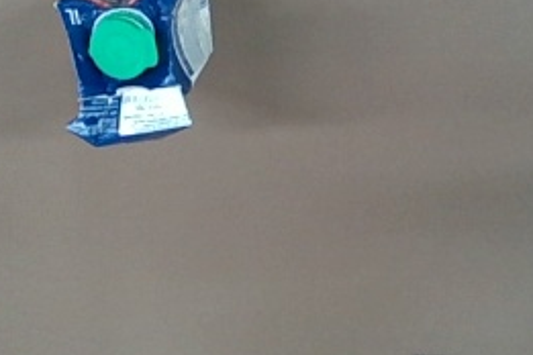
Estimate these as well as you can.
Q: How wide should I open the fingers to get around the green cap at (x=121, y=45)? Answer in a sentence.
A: For the green cap at (x=121, y=45), the width is 0.034 meters.
